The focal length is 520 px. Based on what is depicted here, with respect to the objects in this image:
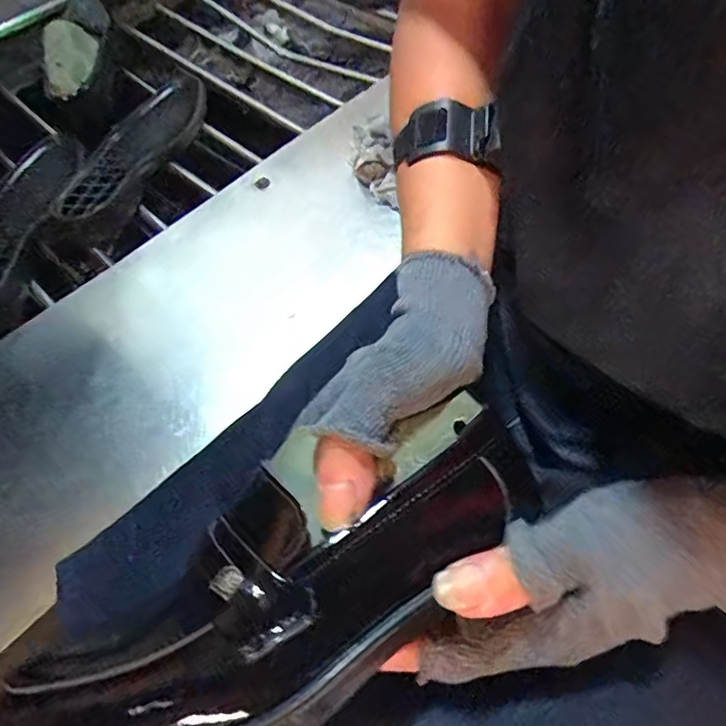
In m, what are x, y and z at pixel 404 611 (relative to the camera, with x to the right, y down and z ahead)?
(0.017, 0.105, 0.221)

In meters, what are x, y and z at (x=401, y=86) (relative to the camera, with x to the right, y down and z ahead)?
(0.026, -0.185, 0.352)

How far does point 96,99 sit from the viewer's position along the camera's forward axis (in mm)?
731

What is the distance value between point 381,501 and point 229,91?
736mm

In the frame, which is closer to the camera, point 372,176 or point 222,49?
point 372,176

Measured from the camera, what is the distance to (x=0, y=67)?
0.68 m

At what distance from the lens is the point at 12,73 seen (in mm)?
666

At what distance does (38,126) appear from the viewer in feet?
2.60

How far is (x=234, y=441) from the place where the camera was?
1.090 ft

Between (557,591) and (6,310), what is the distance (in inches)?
21.82

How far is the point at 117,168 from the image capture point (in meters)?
0.56

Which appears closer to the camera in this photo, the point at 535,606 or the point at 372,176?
the point at 535,606

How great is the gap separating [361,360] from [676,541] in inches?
6.39

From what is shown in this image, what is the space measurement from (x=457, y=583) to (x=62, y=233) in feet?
1.62

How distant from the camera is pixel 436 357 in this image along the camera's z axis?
0.27m

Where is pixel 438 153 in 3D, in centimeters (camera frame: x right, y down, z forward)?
(4.6, -12.8, 32.0)

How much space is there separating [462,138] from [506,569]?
244mm

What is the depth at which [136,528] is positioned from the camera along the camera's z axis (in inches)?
12.26

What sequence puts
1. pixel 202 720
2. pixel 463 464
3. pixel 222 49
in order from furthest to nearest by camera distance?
1. pixel 222 49
2. pixel 463 464
3. pixel 202 720

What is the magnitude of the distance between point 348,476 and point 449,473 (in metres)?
0.05

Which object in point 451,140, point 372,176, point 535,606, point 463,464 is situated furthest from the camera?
point 372,176

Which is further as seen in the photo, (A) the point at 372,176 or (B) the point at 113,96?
(B) the point at 113,96

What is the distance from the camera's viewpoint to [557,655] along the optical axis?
227mm
